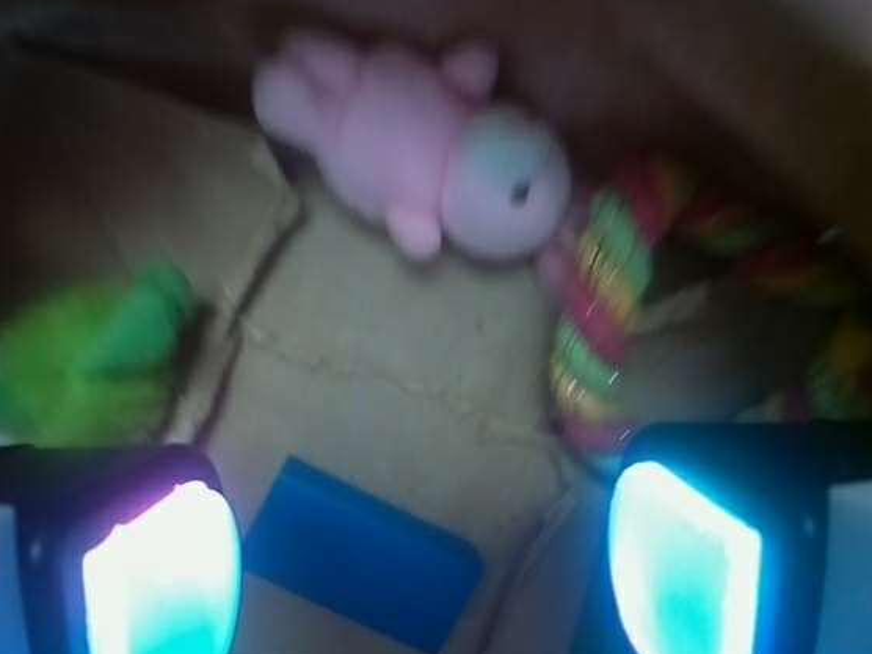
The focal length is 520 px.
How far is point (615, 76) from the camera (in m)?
0.122
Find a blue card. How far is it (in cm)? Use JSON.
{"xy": [364, 568], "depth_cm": 14.0}
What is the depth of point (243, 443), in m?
0.146
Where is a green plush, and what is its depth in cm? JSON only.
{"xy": [72, 366], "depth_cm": 11.0}
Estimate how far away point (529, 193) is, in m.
0.122
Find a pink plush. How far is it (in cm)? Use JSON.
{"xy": [424, 152], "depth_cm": 12.3}
